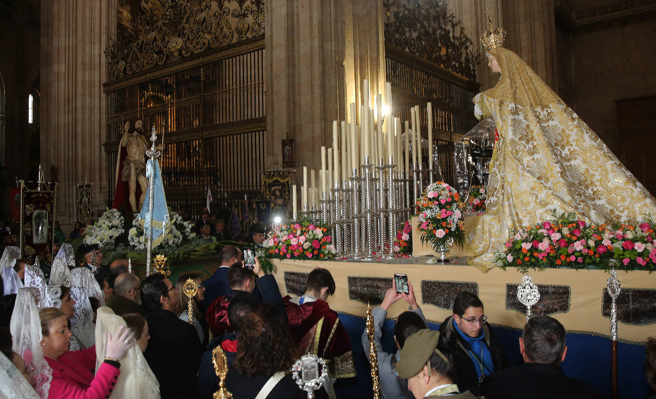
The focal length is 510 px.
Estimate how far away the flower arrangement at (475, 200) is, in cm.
621.1
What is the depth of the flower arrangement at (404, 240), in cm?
575.0
